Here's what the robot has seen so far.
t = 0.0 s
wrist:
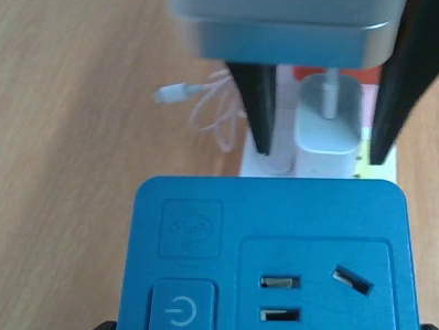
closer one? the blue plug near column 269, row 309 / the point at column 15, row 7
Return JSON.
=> {"answer": "blue plug near column 269, row 309"}
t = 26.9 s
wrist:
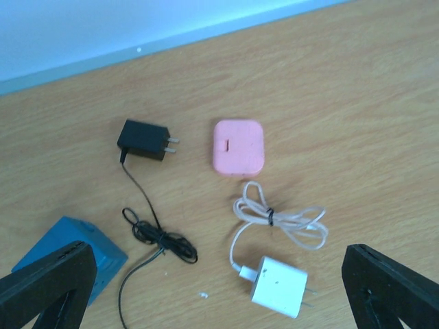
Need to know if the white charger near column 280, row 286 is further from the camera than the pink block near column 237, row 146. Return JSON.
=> {"answer": false}
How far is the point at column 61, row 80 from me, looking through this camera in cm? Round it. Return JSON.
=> {"answer_cm": 36}
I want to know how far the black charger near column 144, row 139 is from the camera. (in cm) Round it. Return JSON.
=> {"answer_cm": 29}
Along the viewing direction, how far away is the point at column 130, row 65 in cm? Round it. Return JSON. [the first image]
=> {"answer_cm": 31}
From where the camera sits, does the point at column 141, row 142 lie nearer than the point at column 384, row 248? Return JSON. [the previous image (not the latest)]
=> {"answer": false}
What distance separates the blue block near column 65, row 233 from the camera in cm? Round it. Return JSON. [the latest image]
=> {"answer_cm": 23}
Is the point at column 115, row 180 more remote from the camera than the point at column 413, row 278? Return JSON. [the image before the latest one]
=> {"answer": true}
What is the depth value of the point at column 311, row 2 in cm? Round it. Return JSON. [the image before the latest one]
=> {"answer_cm": 7}
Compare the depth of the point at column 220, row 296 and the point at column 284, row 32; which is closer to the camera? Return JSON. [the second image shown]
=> {"answer": "point at column 220, row 296"}
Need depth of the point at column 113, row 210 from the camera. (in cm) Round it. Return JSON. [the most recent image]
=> {"answer_cm": 30}
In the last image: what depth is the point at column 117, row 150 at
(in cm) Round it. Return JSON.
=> {"answer_cm": 32}
